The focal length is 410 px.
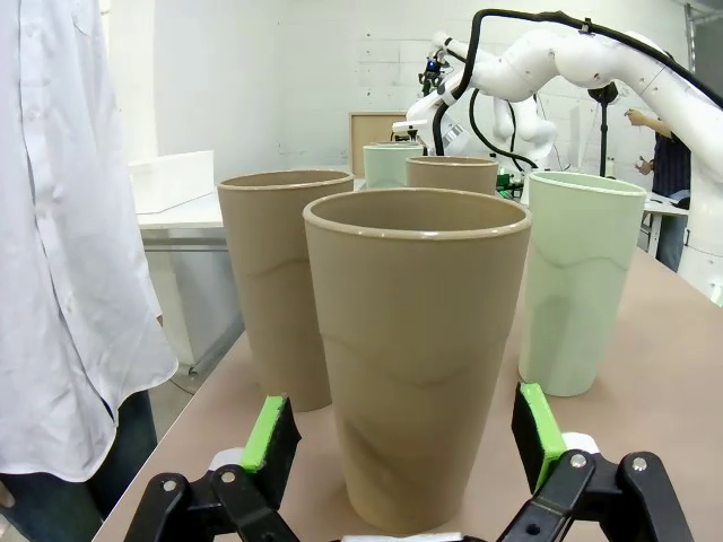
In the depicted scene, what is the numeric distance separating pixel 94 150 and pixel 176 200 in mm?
808

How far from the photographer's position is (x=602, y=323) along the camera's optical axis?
0.840 ft

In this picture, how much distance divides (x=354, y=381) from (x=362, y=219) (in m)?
0.075

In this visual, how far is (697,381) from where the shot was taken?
0.273 m

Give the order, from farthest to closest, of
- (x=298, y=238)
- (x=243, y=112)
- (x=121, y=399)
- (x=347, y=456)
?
(x=243, y=112) > (x=121, y=399) > (x=298, y=238) > (x=347, y=456)

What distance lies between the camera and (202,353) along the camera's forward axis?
2.037 meters

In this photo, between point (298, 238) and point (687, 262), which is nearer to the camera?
point (298, 238)

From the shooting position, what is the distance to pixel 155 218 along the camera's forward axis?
100.7 centimetres

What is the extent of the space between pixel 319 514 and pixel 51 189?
38.1 centimetres

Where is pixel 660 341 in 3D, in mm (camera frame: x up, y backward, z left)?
(-66, -343, -310)

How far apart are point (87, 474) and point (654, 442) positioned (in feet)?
1.621

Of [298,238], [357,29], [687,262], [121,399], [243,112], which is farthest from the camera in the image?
[357,29]

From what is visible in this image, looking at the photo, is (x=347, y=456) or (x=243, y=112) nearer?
(x=347, y=456)

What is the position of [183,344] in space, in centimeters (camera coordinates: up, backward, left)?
(-34.4, -194.1, 90.9)

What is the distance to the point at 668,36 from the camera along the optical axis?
8.406ft

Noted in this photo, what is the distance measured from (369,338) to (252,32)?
9.577ft

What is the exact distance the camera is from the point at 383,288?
127 millimetres

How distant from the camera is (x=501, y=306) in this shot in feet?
0.456

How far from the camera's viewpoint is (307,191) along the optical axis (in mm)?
218

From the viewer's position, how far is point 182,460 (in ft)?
0.759

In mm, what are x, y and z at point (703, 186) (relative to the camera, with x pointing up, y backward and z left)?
(172, -568, -646)

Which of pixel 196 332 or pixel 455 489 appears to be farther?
pixel 196 332

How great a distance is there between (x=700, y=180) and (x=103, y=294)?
3.179 ft
